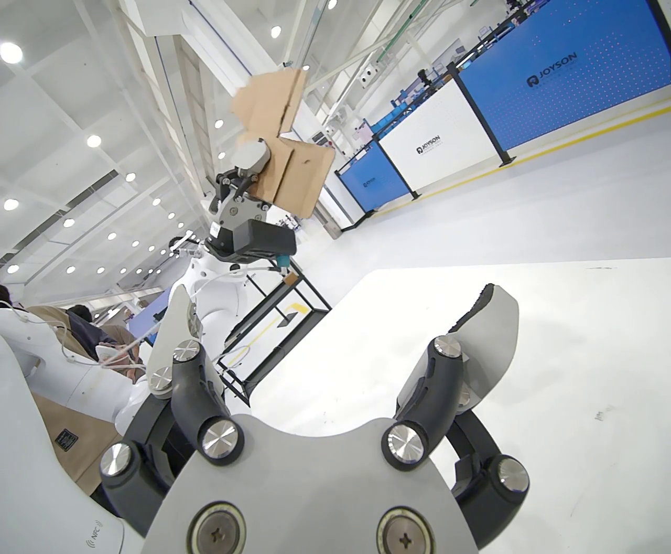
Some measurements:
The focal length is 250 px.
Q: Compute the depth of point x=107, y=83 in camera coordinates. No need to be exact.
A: 9 feet.
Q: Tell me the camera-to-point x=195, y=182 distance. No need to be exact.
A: 16 feet.
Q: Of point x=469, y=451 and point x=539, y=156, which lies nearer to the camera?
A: Point x=469, y=451.
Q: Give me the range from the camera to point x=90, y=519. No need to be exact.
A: 1 foot.
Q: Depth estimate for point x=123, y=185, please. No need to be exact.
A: 14 feet.
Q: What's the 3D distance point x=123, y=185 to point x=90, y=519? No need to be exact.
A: 17 feet.
